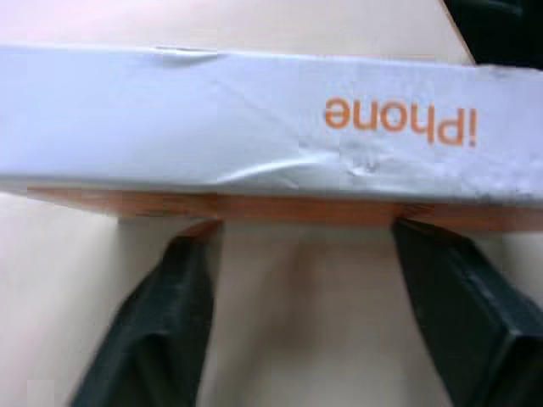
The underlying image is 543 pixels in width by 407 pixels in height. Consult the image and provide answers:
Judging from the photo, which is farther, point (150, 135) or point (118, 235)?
point (118, 235)

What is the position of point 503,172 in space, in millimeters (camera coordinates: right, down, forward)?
(41, -6, 58)

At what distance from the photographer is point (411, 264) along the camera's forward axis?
0.288 feet

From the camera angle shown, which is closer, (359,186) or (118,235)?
(359,186)

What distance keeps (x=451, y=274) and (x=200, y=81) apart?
0.201 ft

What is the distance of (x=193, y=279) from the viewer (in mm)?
67

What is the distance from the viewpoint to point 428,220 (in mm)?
100

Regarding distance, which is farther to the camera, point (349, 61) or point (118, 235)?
point (118, 235)

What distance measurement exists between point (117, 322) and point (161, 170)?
0.030m

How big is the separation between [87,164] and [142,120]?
0.040 ft

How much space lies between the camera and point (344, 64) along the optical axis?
60mm

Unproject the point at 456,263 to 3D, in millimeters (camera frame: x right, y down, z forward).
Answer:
(38, 12, 67)

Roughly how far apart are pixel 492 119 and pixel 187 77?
55 millimetres

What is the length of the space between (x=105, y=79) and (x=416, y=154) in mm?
57

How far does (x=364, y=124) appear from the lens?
0.190ft

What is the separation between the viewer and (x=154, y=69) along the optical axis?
0.194 ft

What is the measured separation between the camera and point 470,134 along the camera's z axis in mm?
59

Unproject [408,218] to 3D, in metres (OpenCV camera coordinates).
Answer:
(0.039, 0.004, 0.094)

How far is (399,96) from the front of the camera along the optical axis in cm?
5.9

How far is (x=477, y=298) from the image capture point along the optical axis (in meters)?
0.061

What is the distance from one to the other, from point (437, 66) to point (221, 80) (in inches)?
1.54
